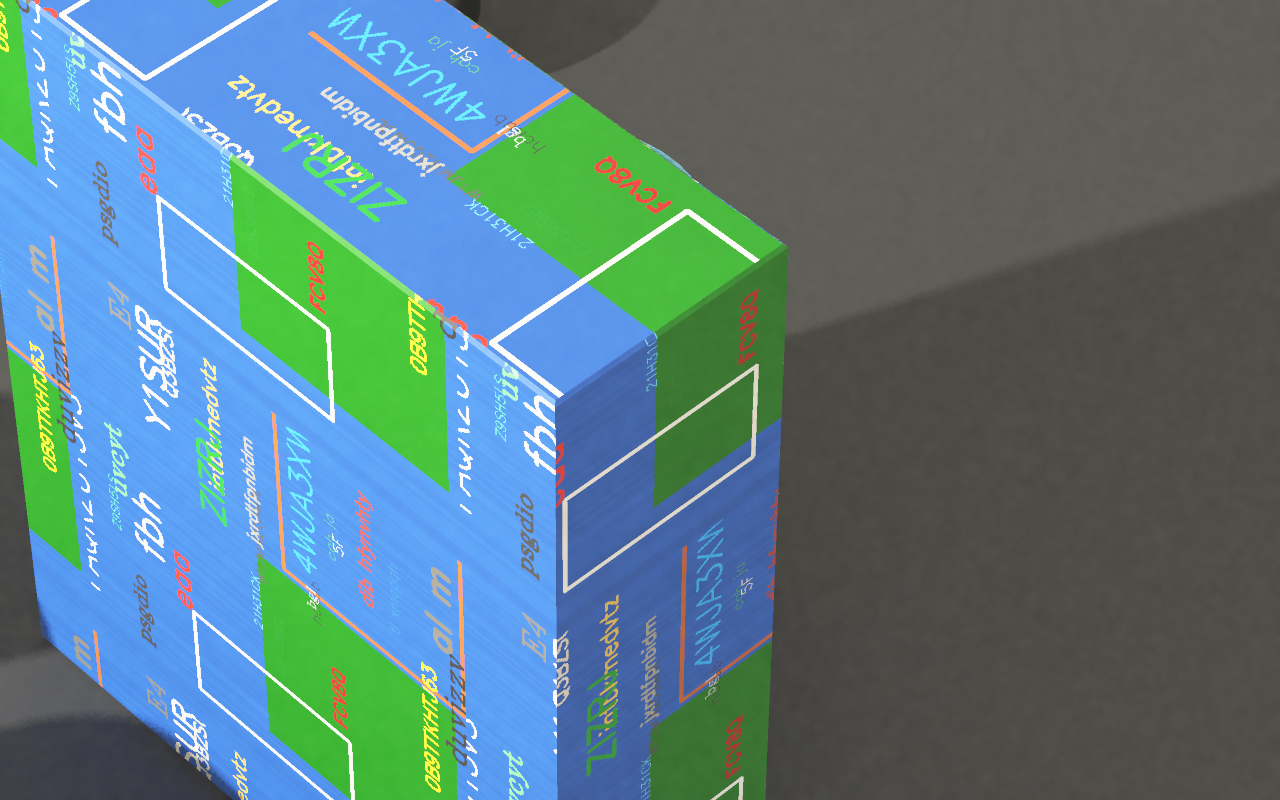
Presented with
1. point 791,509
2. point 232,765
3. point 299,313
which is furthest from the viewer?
point 791,509

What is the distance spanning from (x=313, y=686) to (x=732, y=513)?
0.115 meters

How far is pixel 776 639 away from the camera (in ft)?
3.666

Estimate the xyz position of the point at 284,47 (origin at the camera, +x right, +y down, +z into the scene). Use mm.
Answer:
(-68, -67, 949)

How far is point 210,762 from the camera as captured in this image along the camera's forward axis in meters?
1.082

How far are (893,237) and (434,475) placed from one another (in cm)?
29.7

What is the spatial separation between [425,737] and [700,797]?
0.192 ft

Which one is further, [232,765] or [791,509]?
[791,509]

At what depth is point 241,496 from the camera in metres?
1.000

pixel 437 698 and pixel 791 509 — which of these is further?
pixel 791 509

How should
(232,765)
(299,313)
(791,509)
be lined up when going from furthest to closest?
(791,509), (232,765), (299,313)

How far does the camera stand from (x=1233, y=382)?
3.852ft

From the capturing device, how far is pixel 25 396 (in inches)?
41.51

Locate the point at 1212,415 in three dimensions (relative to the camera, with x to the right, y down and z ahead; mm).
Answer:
(135, 4, 1167)

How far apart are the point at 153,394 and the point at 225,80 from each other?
0.295ft

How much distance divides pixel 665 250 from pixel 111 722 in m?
0.244

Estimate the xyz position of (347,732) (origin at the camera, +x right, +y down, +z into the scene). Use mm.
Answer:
(-60, 68, 1021)

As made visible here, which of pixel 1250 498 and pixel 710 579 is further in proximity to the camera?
pixel 1250 498

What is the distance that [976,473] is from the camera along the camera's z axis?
1153 mm

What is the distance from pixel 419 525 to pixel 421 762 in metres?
0.073

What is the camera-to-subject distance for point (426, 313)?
903 mm

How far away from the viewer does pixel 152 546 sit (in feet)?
3.430

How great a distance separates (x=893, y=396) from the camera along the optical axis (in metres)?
1.170
